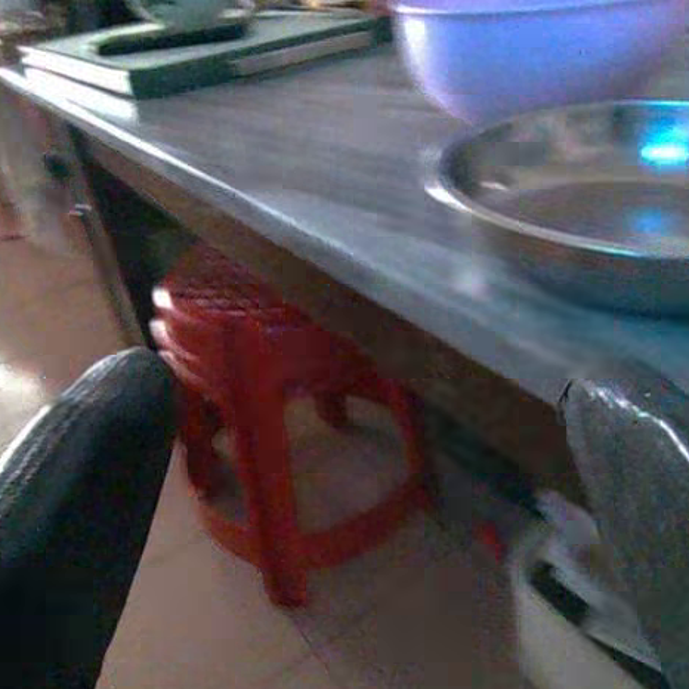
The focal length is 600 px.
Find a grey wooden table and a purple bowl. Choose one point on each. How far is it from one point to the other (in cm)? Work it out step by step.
Grey wooden table: pixel (345, 209), depth ≈ 24.7 cm
Purple bowl: pixel (522, 51), depth ≈ 24.4 cm
Offset in the image plane ≈ 9.7 cm
Depth offset = 24.7 - 24.4 = 0.3 cm
Total distance = √(offset in the image plane² + depth offset²) = √(9.7² + 0.3²) = 9.7 cm
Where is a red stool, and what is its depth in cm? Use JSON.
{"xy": [280, 429], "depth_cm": 68.9}
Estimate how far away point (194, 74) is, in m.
0.513
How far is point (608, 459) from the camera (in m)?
0.084
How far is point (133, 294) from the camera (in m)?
0.878
